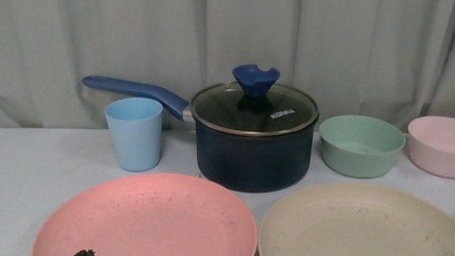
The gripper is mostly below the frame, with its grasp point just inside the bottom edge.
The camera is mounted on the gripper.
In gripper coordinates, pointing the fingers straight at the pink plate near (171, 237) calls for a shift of 7cm left and 25cm down.
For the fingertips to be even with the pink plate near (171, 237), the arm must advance 31cm.
